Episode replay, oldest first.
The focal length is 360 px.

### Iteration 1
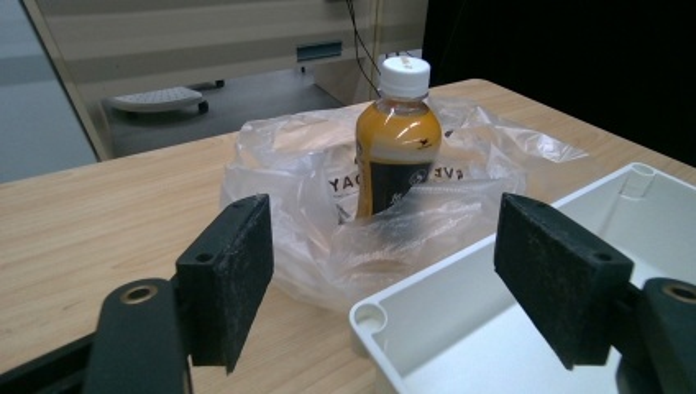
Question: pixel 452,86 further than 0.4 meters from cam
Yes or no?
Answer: Yes

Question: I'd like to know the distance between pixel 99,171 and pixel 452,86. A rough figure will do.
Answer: About 0.56 meters

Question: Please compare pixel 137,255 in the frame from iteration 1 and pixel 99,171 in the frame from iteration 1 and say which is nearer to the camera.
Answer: Pixel 137,255 in the frame from iteration 1

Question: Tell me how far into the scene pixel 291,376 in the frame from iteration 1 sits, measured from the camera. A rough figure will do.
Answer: About 0.23 meters


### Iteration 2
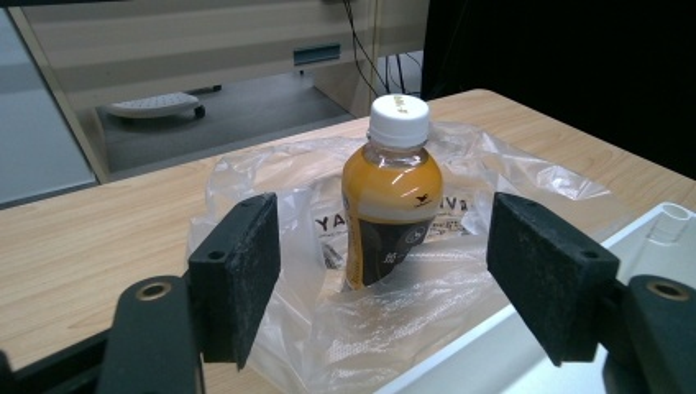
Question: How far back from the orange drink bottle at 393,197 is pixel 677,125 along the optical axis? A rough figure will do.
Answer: About 0.84 meters


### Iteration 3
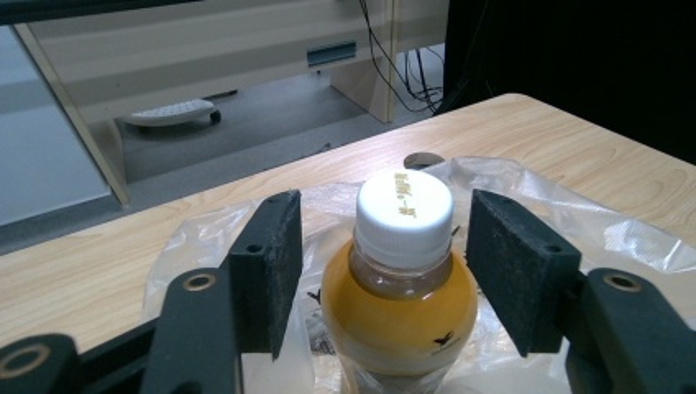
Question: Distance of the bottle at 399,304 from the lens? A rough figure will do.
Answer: About 0.11 meters

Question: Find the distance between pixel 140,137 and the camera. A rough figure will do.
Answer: About 1.69 meters

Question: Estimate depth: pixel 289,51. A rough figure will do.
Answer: About 1.31 meters

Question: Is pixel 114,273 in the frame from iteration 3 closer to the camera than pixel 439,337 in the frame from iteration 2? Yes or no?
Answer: No

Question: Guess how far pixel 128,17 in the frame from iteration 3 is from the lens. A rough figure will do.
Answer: About 1.03 meters

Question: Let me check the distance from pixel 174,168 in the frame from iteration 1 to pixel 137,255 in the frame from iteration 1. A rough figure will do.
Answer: About 0.14 meters

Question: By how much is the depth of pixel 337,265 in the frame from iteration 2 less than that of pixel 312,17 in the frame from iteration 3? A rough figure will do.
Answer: 0.96 meters

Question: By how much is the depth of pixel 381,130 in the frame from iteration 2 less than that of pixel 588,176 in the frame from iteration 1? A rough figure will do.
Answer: 0.13 meters

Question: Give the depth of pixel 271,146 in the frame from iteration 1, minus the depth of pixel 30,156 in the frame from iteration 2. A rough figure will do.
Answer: -0.81 meters

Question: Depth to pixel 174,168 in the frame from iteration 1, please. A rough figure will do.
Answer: About 0.41 meters

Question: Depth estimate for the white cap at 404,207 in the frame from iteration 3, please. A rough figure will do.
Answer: About 0.10 meters

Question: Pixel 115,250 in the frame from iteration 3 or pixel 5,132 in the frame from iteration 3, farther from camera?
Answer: Pixel 5,132 in the frame from iteration 3

